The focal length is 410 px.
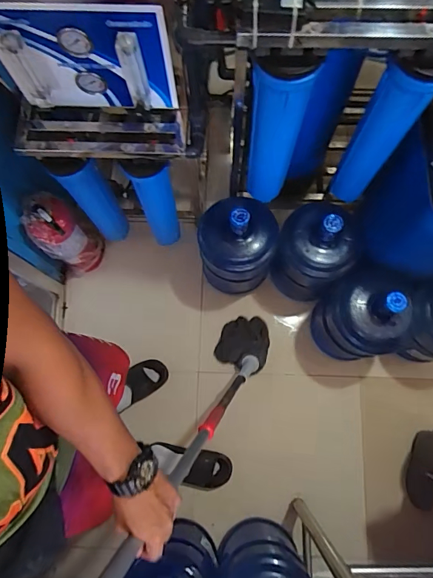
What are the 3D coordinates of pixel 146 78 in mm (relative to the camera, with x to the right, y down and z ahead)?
(-142, -426, 832)

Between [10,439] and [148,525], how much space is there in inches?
10.27

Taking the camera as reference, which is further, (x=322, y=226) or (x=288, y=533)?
(x=288, y=533)

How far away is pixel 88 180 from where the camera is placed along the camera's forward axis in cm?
121.9

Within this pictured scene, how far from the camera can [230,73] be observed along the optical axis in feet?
4.87

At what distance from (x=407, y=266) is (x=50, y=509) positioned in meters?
1.04

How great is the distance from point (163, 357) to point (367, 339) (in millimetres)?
723

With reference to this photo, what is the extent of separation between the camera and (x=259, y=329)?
1.50 m

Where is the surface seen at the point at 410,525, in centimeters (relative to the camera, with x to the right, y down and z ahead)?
(63.1, 76.9, 133.7)

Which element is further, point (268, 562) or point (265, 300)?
point (265, 300)

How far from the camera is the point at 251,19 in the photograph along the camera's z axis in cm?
62.2

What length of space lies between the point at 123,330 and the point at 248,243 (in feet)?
2.03

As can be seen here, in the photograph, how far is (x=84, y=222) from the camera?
4.565 feet

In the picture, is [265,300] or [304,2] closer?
[304,2]

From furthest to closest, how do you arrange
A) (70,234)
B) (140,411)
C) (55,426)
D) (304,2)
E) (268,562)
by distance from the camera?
1. (140,411)
2. (70,234)
3. (268,562)
4. (304,2)
5. (55,426)

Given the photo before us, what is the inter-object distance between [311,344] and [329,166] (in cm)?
71.9

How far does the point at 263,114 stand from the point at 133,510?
71.8 cm

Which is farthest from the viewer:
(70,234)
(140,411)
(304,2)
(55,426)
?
(140,411)

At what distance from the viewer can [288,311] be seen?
1.56 meters

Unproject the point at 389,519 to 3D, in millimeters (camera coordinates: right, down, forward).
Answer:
(582, 776, 1385)

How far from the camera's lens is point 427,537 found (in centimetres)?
128.2

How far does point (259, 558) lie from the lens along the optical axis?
1.07 metres

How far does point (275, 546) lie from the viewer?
1129 mm
